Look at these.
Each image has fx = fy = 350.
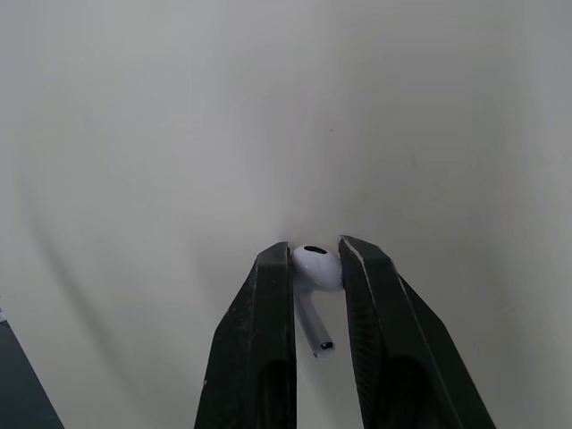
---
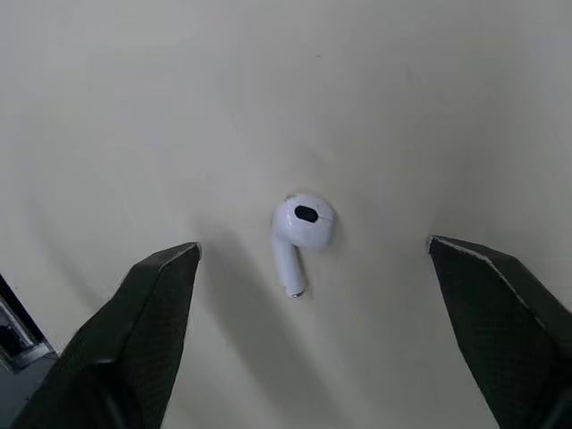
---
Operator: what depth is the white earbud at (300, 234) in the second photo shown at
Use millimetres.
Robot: The camera is 97 mm from the white earbud at (300, 234) in the second photo shown.
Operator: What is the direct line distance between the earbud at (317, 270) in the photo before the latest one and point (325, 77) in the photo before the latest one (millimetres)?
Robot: The distance is about 50 mm.
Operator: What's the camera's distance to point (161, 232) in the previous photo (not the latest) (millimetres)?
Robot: 118 mm, roughly.
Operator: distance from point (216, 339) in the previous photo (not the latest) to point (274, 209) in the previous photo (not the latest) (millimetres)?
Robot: About 46 mm apart.
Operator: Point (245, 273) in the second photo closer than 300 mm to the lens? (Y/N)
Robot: Y.
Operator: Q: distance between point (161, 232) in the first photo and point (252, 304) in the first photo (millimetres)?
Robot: Close to 60 mm.
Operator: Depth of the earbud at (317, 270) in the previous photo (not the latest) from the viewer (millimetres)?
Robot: Roughly 90 mm from the viewpoint.
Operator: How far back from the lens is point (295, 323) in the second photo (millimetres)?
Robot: Roughly 112 mm from the viewpoint.
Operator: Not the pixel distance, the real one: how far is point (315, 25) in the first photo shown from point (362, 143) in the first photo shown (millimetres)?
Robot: About 32 mm, straight-line.
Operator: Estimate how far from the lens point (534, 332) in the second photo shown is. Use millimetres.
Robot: Around 61 mm.
